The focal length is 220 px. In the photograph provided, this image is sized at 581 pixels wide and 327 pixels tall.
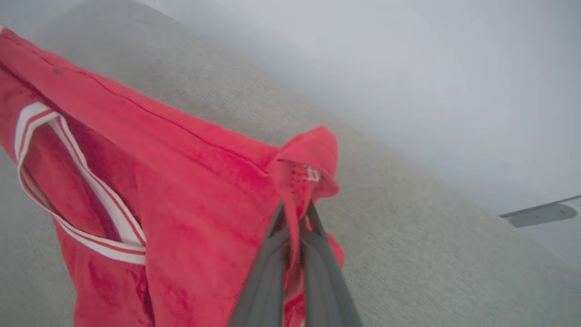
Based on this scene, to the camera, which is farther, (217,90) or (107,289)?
(217,90)

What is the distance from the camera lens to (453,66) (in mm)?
311

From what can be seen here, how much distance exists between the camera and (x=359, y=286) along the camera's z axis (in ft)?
0.810

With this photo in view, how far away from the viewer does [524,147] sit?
12.83 inches

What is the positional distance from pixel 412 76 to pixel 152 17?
48.7 cm

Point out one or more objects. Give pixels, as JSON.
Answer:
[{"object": "garment", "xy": [304, 158]}]

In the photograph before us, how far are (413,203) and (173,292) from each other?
1.002 ft

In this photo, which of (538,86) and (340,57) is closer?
(538,86)

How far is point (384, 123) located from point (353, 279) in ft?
1.052

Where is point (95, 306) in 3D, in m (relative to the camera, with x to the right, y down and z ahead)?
(-0.208, 0.154, 0.228)

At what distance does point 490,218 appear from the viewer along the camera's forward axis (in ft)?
0.975

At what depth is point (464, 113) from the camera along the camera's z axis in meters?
0.347

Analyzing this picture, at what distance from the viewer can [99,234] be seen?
0.821 feet

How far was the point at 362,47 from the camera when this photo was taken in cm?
36.0

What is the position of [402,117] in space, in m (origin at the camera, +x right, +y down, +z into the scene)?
(0.216, -0.085, 0.425)

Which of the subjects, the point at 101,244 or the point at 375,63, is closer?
the point at 101,244

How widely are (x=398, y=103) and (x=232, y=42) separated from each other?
1.260 ft

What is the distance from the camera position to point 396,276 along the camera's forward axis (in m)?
0.254
